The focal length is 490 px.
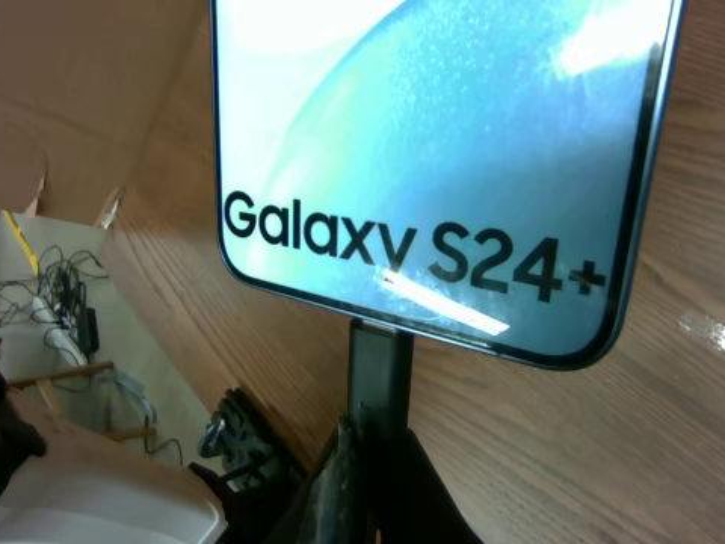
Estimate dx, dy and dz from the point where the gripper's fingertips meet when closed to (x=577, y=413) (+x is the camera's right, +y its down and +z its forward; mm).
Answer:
(169, 79, 290)

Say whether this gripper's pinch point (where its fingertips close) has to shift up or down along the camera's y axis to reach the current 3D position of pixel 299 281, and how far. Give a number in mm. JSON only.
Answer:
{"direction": "up", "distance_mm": 33}

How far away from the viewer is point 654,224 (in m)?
0.367

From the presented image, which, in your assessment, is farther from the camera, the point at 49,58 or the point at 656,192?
the point at 49,58

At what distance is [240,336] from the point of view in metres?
0.622

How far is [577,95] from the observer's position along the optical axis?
0.203ft

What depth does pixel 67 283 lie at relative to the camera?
9.913 feet

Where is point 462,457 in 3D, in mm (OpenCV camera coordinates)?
(91, 166, 436)

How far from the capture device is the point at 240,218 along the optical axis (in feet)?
0.309

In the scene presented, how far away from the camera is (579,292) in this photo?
0.067m

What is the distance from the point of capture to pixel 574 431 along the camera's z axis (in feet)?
1.262

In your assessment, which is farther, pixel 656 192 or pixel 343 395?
pixel 343 395

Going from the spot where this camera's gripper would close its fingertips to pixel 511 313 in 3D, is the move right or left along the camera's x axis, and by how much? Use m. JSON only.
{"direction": "right", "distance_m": 0.017}

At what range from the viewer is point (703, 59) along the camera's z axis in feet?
1.182

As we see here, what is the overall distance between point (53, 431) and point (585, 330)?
289mm

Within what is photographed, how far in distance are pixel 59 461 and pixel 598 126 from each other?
0.973 feet

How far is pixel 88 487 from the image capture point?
0.913 feet

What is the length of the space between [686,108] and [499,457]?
0.320 meters

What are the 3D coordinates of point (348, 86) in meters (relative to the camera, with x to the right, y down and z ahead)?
(-0.002, -0.029, 0.077)

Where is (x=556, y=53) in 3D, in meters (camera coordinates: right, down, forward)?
(0.025, -0.028, 0.062)

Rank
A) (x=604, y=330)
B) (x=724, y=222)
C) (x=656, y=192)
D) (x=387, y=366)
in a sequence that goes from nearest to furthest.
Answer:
(x=604, y=330) < (x=387, y=366) < (x=724, y=222) < (x=656, y=192)

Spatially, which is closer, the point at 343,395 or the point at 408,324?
the point at 408,324

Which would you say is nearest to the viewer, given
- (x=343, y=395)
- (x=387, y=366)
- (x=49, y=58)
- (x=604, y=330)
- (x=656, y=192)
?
(x=604, y=330)

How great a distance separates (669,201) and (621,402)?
0.159 meters

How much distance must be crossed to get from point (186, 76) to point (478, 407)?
647mm

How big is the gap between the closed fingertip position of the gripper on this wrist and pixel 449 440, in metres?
0.378
